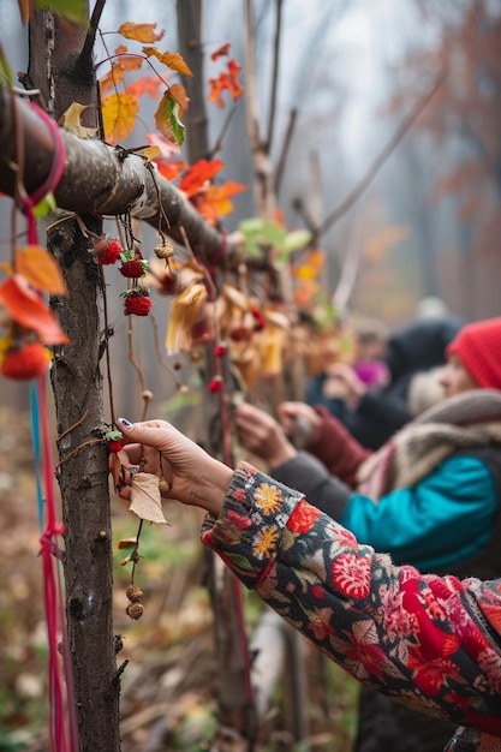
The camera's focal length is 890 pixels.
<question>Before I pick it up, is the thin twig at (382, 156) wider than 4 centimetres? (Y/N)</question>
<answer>N</answer>
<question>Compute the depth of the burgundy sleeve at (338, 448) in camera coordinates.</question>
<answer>approximately 195 centimetres</answer>
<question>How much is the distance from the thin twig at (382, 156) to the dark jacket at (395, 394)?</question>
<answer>approximately 97 centimetres</answer>
